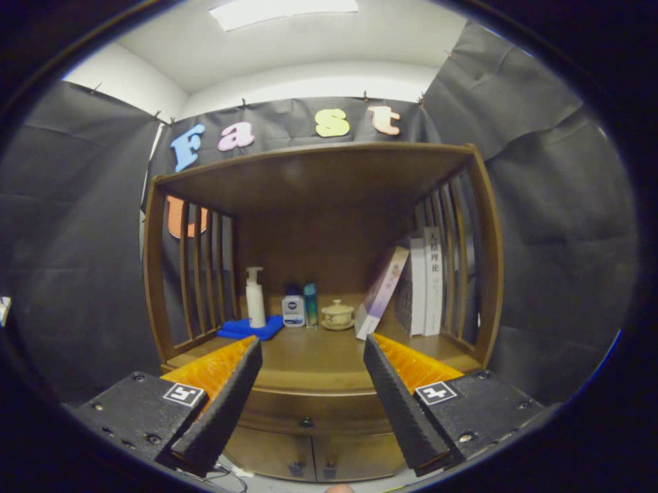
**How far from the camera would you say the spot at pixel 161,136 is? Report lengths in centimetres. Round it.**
~120 cm

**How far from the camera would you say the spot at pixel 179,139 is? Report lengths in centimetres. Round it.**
~122 cm

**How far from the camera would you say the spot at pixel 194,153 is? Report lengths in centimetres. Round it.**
~121 cm

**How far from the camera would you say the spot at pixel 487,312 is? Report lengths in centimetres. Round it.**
~27 cm

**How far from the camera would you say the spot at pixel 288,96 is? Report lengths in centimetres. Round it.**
~147 cm

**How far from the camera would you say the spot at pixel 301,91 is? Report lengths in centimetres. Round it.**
~149 cm

